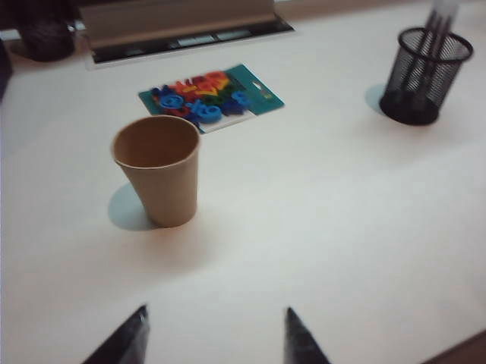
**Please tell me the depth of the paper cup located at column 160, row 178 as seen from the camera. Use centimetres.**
About 28.8 centimetres

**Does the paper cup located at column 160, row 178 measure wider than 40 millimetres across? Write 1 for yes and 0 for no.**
1

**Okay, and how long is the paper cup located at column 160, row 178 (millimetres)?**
About 105 millimetres

